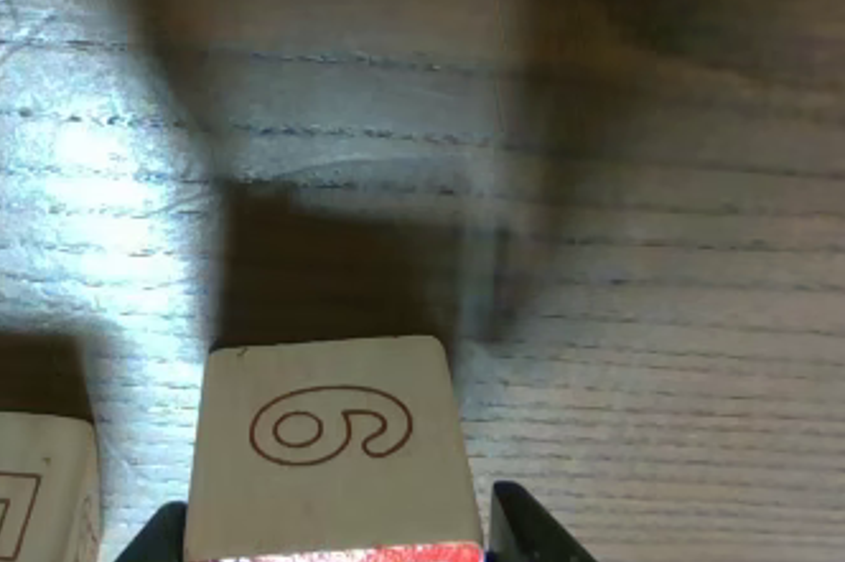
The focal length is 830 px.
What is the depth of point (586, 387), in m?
0.11
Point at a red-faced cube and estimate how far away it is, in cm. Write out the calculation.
Pixel: (334, 535)
Endpoints: (187, 528), (477, 512)
Apparent size = √((477 - 187)² + (528 - 512)²) = 290 px
True size ≈ 3.0 cm
Depth = focal length · true size / apparent size = 830 · 3.0 / 290 = 8.6 cm
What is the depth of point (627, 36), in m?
0.08
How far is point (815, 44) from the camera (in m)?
0.08
